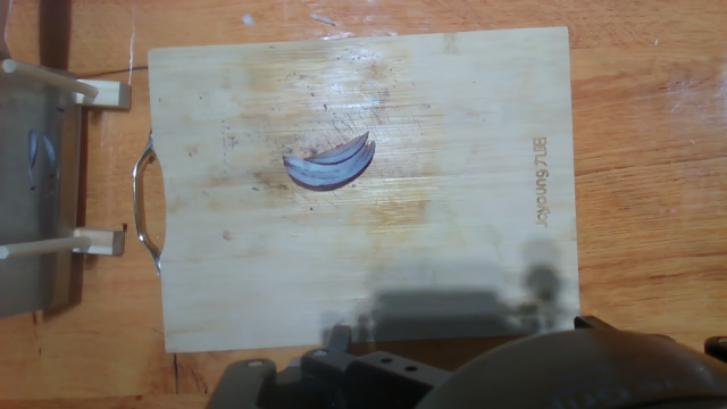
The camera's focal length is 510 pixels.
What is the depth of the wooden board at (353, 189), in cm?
40.5
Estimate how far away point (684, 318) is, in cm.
42.0
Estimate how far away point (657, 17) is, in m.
0.413
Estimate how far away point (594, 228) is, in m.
0.417
